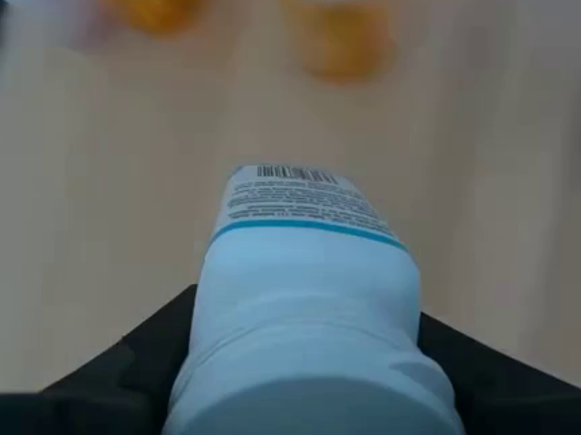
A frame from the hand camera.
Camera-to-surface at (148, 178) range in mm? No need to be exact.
324 millimetres
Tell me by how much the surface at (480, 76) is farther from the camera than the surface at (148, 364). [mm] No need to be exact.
238 millimetres
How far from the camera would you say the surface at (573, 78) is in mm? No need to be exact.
295 millimetres
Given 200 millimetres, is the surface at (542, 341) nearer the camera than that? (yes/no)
No
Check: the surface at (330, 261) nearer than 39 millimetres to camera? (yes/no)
No
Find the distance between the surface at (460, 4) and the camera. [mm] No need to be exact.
308 millimetres
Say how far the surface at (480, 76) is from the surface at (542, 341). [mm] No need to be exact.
172 millimetres
